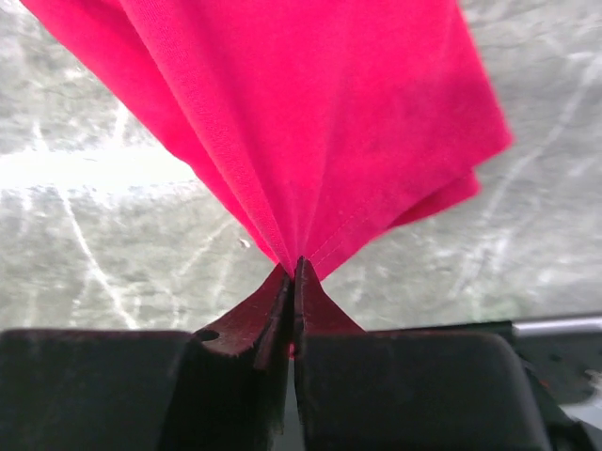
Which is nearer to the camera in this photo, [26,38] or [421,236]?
[26,38]

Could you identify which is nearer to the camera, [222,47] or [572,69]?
[222,47]

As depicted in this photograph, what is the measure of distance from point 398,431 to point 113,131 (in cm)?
20.2

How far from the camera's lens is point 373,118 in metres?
0.192

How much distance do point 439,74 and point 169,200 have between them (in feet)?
0.518

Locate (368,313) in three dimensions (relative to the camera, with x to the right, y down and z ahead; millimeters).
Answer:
(41, 61, 251)

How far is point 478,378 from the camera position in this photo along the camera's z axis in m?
0.031

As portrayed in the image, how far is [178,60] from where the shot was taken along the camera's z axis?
0.514 feet

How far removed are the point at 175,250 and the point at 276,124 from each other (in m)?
0.097

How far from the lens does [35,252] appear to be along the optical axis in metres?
0.210

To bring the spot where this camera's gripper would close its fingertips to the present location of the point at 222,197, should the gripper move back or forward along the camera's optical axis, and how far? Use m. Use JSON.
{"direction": "forward", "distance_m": 0.054}

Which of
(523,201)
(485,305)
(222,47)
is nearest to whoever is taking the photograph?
(222,47)

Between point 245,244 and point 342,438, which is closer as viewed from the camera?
point 342,438

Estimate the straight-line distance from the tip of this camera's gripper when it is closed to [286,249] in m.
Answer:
0.019

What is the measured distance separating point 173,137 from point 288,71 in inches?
2.61

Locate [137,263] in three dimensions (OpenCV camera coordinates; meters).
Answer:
(-0.102, 0.024, 0.219)

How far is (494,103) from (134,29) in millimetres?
180

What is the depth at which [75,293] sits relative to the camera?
0.731ft

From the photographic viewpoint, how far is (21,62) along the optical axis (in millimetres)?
171

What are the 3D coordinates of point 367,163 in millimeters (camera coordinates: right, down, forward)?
(32, -32, 200)

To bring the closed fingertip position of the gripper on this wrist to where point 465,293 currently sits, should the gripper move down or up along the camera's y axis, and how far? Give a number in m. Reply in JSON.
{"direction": "down", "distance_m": 0.030}

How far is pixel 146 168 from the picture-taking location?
0.647 ft

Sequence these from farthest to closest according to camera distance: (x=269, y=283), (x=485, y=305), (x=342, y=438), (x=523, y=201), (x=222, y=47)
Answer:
(x=485, y=305)
(x=523, y=201)
(x=222, y=47)
(x=269, y=283)
(x=342, y=438)

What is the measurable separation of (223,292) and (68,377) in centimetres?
20.7

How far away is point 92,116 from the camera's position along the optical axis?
0.603 feet

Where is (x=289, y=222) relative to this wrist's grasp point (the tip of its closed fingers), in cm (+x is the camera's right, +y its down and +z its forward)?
(-0.4, -1.9, 3.1)

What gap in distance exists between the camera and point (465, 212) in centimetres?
22.7
